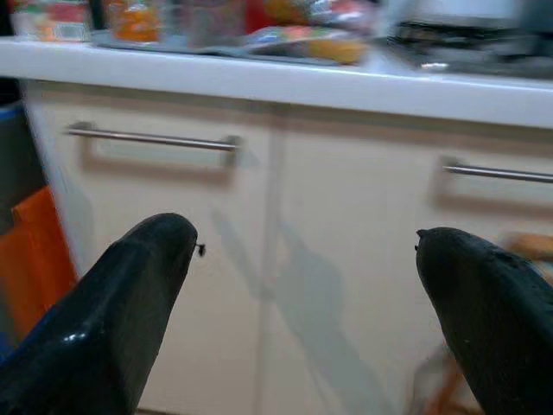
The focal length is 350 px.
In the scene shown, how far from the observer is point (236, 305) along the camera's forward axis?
566mm

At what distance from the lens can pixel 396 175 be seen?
1.367 ft

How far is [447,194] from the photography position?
0.42m

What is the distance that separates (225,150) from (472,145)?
0.917 ft

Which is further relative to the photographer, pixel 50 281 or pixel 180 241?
pixel 50 281

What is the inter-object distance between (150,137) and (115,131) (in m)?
0.05

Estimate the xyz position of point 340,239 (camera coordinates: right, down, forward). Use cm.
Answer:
(8.5, 4.8, 47.4)

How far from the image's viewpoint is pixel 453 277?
0.277ft

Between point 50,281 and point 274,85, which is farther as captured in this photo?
point 50,281

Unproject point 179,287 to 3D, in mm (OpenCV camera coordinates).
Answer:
(-27, 23, 97)

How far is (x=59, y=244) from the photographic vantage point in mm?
517

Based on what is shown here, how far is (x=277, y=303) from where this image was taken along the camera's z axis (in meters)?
0.55

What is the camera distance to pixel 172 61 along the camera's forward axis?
384mm

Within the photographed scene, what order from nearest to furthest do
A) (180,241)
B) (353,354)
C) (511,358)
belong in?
(511,358) → (180,241) → (353,354)

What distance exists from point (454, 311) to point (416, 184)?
1.176ft

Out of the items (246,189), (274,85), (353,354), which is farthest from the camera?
(353,354)

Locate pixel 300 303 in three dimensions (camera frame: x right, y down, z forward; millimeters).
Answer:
(35, 154, 544)

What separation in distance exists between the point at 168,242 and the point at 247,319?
20.69 inches

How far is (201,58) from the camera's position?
1.250 feet

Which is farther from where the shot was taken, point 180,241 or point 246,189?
point 246,189

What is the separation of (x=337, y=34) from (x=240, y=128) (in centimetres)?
15.3

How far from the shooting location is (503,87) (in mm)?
347

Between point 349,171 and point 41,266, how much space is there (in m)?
0.46
